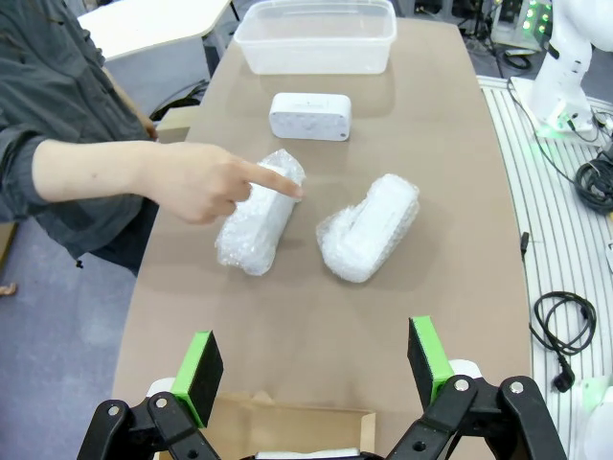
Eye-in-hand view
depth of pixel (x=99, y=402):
50.9 in
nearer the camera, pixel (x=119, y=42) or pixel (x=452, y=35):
pixel (x=452, y=35)
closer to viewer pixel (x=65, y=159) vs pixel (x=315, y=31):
pixel (x=65, y=159)
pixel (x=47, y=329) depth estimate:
58.5 in
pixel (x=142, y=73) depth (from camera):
94.0 in
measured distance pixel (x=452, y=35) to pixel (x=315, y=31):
13.7 in
